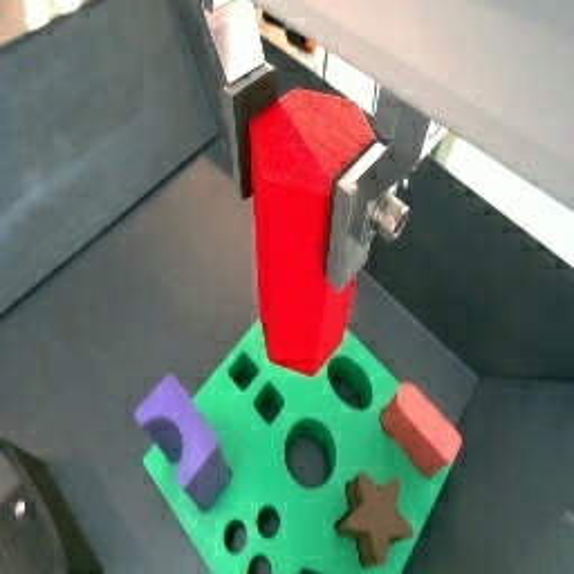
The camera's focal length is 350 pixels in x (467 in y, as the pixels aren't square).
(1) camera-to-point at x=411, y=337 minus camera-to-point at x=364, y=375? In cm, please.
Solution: 6.8
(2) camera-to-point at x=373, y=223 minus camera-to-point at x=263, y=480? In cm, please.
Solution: -22.6
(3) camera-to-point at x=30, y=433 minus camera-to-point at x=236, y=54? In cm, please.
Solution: 27.8
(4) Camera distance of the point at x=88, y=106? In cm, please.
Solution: 50.4
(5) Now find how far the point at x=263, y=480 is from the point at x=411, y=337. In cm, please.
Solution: 24.4
